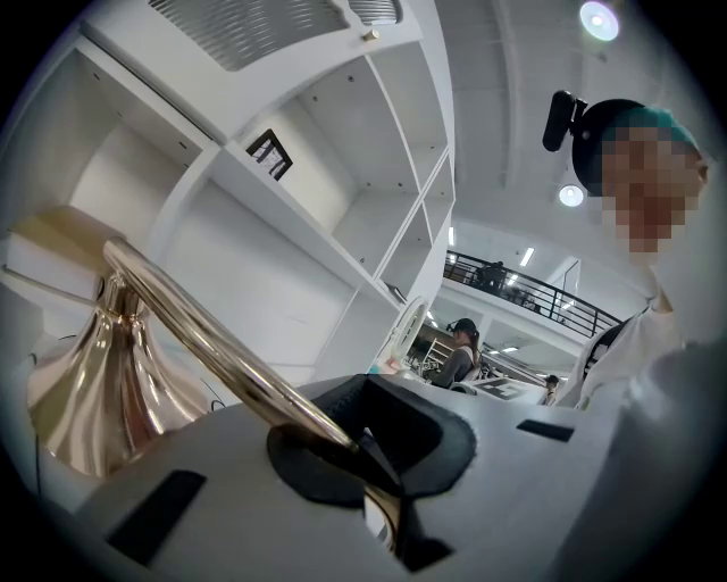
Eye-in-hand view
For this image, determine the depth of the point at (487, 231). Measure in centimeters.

roughly 427.2 centimeters

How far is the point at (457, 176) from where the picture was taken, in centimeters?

roughly 383.2 centimeters

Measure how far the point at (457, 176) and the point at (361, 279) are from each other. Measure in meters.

roughly 5.194 meters

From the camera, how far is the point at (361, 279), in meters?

roughly 0.464 meters

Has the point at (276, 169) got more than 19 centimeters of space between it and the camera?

yes

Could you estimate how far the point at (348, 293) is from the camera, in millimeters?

roughly 781 millimeters

